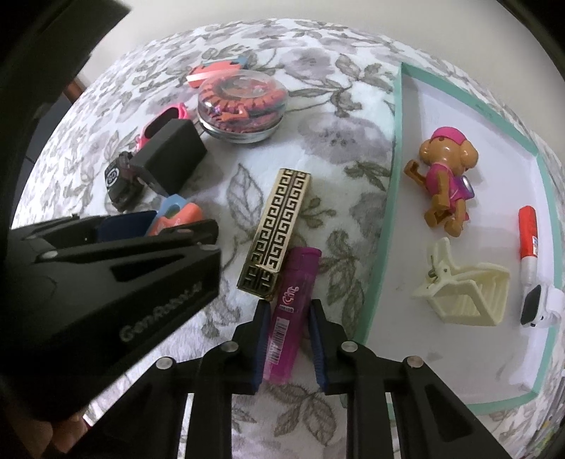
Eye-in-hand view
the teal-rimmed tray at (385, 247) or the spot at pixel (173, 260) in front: the spot at pixel (173, 260)
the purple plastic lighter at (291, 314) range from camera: 4.5 in
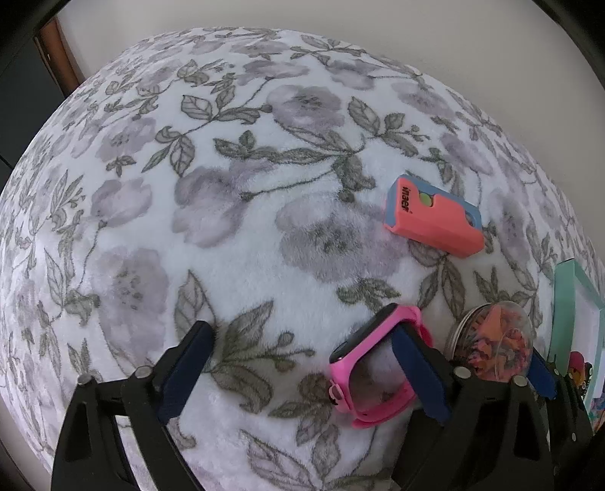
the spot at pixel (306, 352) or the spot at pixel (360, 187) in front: the spot at pixel (306, 352)
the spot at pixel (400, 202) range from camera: 4.8 in
